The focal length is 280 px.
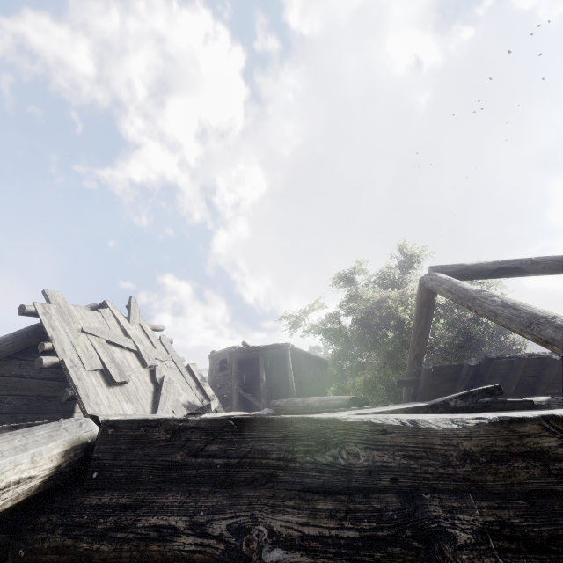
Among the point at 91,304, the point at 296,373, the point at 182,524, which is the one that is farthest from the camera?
the point at 296,373

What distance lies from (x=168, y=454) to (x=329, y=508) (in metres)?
1.06

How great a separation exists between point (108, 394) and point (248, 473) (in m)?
5.14

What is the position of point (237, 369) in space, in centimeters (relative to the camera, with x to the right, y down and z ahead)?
(-366, 721, 2317)

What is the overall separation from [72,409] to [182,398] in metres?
2.75

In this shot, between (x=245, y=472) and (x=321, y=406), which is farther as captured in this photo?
(x=321, y=406)

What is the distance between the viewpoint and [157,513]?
1.65 m

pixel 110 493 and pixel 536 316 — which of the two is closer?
pixel 110 493

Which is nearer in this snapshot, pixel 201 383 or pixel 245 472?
pixel 245 472

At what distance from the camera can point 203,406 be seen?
3.71 meters

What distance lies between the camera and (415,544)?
1435 millimetres

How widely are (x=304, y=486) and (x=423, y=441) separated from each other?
0.77 m

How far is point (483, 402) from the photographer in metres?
3.82

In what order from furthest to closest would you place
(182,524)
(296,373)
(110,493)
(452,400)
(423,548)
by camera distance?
(296,373) → (452,400) → (110,493) → (182,524) → (423,548)

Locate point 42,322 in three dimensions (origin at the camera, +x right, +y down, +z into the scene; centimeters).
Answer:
(-492, 84, 580)

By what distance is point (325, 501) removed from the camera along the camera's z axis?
5.32ft

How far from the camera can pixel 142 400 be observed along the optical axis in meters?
6.15

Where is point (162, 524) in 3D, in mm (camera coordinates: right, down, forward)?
(-677, 1381, 1599)

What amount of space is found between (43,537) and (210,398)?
6769mm

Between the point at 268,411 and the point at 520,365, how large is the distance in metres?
7.46

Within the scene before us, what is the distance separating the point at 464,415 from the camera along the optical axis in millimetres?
1879

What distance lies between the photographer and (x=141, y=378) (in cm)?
668

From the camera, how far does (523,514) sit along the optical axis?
4.76 feet
